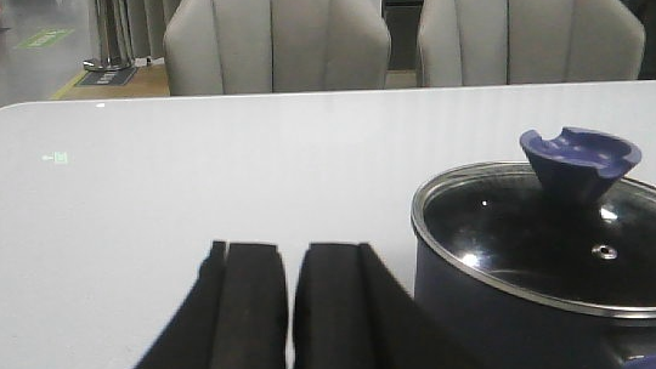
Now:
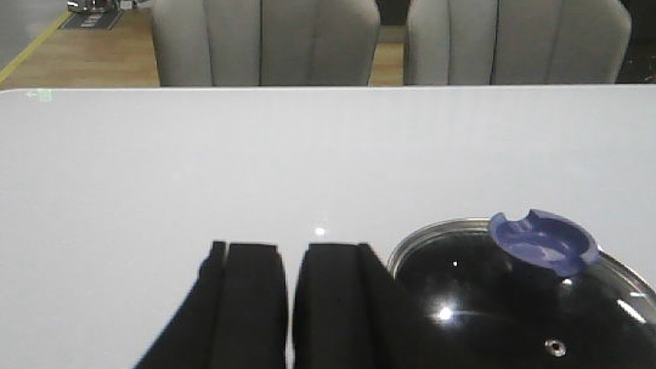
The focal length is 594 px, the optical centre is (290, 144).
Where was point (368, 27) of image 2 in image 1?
[379, 47]
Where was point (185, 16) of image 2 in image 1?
[197, 42]
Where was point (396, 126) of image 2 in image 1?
[413, 120]
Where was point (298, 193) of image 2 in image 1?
[315, 177]
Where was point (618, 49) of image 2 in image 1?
[635, 57]
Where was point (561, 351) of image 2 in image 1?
[611, 255]
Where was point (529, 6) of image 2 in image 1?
[539, 21]
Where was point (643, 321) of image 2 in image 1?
out of view
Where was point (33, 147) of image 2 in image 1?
[44, 147]
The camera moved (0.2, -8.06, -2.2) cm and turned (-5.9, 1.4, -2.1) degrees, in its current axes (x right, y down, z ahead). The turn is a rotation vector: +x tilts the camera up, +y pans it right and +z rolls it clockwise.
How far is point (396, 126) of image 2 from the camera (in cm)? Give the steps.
In image 1: (413, 120)
Lens distortion: small
Without the rotation = (413, 120) rotated by (5.9, -1.4, 2.1) degrees = (401, 63)
Parallax in y = 63 − 126 = -63 px
Pixels from centre = 63 − 144 = -81 px
Depth = (focal length × move down − pixels from centre × move ahead) ÷ parallax = (594 × (-8.06) − (-81) × (-2.2)) ÷ (-63) = (-4787.64 − 178.2) ÷ (-63) = -4965.84 ÷ (-63) = 78.8 cm
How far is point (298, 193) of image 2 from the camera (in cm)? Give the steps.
In image 1: (315, 177)
Lens distortion: small
Without the rotation = (315, 177) rotated by (5.9, -1.4, 2.1) degrees = (300, 116)
Parallax in y = 116 − 193 = -77 px
Pixels from centre = 116 − 144 = -28 px
Depth = (focal length × move down − pixels from centre × move ahead) ÷ parallax = (594 × (-8.06) − (-28) × (-2.2)) ÷ (-77) = (-4787.64 − 61.6) ÷ (-77) = -4849.24 ÷ (-77) = 63.0 cm
